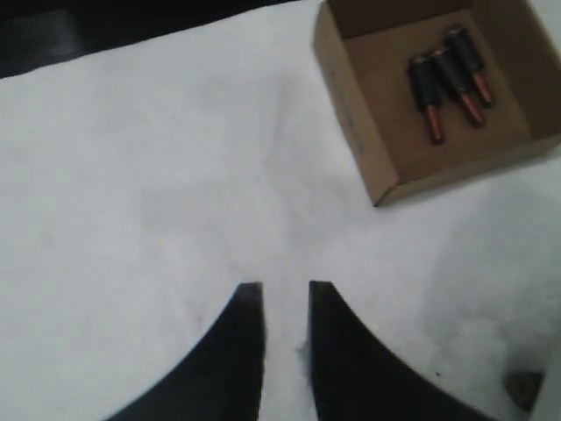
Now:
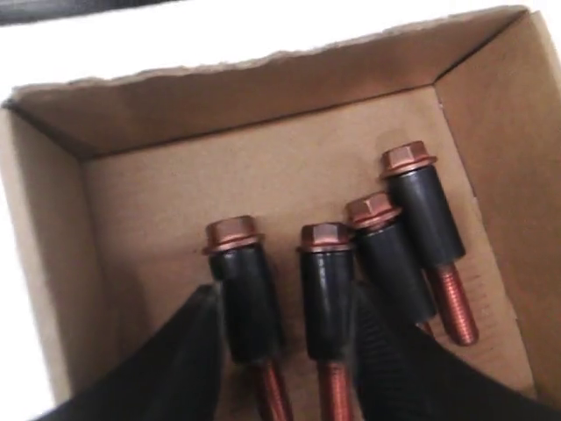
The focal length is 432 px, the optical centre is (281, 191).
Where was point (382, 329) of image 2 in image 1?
on the gripper
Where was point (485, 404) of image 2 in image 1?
on the gripper
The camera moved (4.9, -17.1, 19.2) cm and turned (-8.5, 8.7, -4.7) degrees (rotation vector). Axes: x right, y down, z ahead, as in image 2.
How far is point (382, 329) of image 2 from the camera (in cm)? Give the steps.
Match in image 1: it moves with the camera, so can't triangulate
Depth: about 8.8 cm
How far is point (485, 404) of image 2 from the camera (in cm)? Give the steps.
Match in image 1: it moves with the camera, so can't triangulate
Depth: about 6.3 cm
